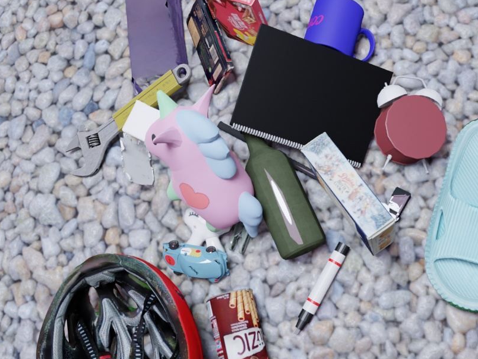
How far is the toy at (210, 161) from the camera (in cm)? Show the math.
Opposite edges: (159, 91), (215, 231)
Physical size ≈ 20.4 cm
Size in the image = √((215 - 159)² + (231 - 91)²) = 151 px
Focal length ≈ 540 px
Depth = focal length × physical size / size in the image = 540 × 20.4 / 151 = 73.0 cm
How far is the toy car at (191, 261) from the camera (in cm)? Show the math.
Opposite edges: (162, 256), (227, 266)
Physical size ≈ 9.8 cm
Size in the image = √((227 - 162)² + (266 - 256)²) = 66 px
Depth = focal length × physical size / size in the image = 540 × 9.8 / 66 = 80.2 cm
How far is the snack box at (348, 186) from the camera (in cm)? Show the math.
Opposite edges: (312, 139), (390, 244)
Physical size ≈ 17.4 cm
Size in the image = √((390 - 312)² + (244 - 139)²) = 131 px
Depth = focal length × physical size / size in the image = 540 × 17.4 / 131 = 71.7 cm
